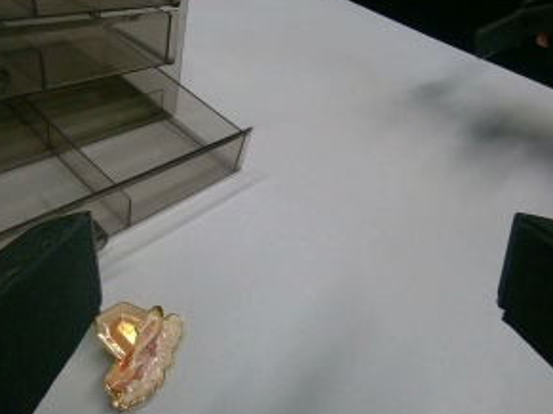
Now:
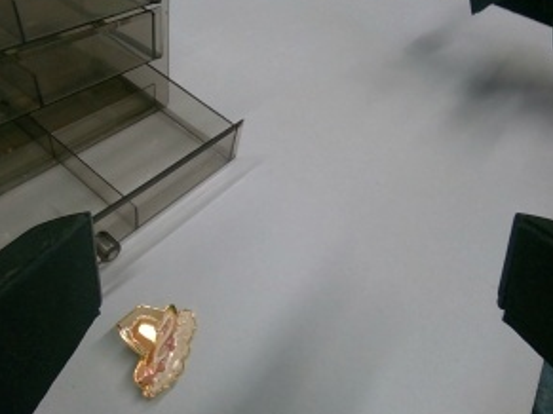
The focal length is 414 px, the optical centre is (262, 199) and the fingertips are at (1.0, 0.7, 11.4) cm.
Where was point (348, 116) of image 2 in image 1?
[355, 144]
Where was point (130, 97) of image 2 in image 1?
[136, 100]
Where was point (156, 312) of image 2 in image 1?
[139, 310]
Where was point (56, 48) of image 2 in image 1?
[67, 29]
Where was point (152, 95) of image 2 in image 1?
[159, 103]
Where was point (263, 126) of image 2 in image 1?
[269, 143]
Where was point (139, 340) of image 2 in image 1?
[117, 341]
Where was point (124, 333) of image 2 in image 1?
[101, 330]
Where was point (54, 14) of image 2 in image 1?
out of view
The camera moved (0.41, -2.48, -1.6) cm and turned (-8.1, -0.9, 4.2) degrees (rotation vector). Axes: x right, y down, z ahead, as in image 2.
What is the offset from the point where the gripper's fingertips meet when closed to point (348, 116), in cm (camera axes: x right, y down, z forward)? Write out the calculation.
In image 1: (355, 144)
Lens distortion: small
Without the rotation = (355, 144) rotated by (8.1, 0.9, -4.2) degrees = (358, 75)
Shift in y = 75 - 116 = -41 px
Pixels from centre = 75 - 199 = -124 px
Depth = (focal length * move down - pixels from centre * move ahead) / shift = (414 * (-2.48) - (-124) * (-1.6)) / (-41) = (-1026.72 - 198.4) / (-41) = -1225.12 / (-41) = 29.9 cm
Right of the camera = (x - centre x) * depth / focal length = (348 - 262) * 29.9 / 414 = 6.2 cm
Down from the camera = (y - centre y) * depth / focal length = (116 - 199) * 29.9 / 414 = -6.0 cm
From the fingertips = (right, down, depth) - fingertips = (6.2, -6.0, 29.9) - (1.0, 0.7, 11.4) = (5.2, -6.7, 18.5) cm
Would closing now pinch that exact spot? no
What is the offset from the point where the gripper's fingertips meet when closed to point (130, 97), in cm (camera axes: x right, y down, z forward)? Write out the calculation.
In image 1: (136, 100)
Lens distortion: small
Without the rotation = (136, 100) rotated by (8.1, 0.9, -4.2) degrees = (128, 46)
Shift in y = 46 - 97 = -51 px
Pixels from centre = 46 - 199 = -153 px
Depth = (focal length * move down - pixels from centre * move ahead) / shift = (414 * (-2.48) - (-153) * (-1.6)) / (-51) = (-1026.72 - 244.8) / (-51) = -1271.52 / (-51) = 24.9 cm
Right of the camera = (x - centre x) * depth / focal length = (130 - 262) * 24.9 / 414 = -7.9 cm
Down from the camera = (y - centre y) * depth / focal length = (97 - 199) * 24.9 / 414 = -6.1 cm
From the fingertips = (right, down, depth) - fingertips = (-7.9, -6.1, 24.9) - (1.0, 0.7, 11.4) = (-8.9, -6.8, 13.5) cm
Would closing now pinch that exact spot? no
